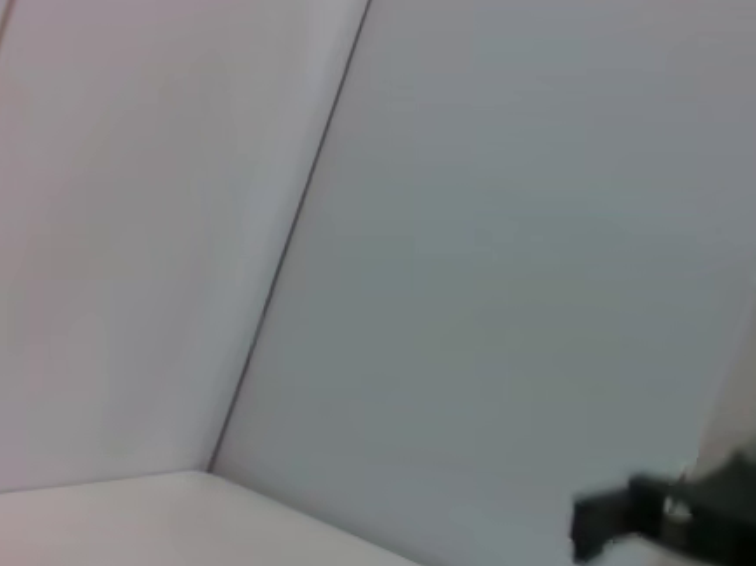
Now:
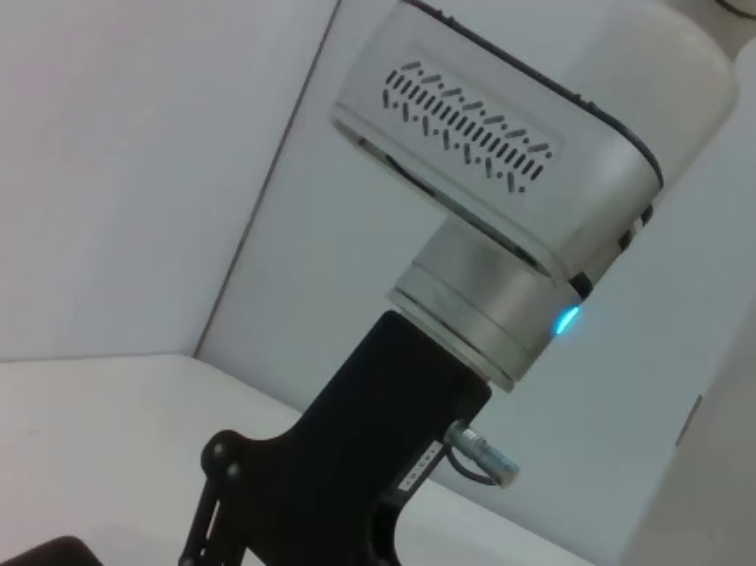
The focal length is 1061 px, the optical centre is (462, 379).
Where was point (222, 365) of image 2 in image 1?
[242, 480]
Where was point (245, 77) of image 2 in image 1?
[242, 212]
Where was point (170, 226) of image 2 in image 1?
[179, 350]
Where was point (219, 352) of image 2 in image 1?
[235, 464]
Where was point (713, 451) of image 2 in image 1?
hidden
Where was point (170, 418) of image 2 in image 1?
[185, 528]
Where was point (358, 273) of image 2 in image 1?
[357, 380]
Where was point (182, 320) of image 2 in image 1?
[196, 435]
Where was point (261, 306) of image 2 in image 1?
[268, 417]
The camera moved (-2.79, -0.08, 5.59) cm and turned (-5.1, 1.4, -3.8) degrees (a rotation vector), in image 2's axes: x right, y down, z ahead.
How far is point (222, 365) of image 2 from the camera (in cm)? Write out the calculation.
Same point in image 1: (242, 480)
Lens distortion: small
With the camera's turn undone = (242, 480) rotated by (5.1, -1.4, 3.8) degrees = (213, 370)
Shift in x = 213 - 222 = -9 px, too small to triangulate
Estimated depth ≈ 90.3 cm
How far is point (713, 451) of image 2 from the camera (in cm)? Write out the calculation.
Same point in image 1: hidden, so can't triangulate
Estimated depth ≈ 191.4 cm
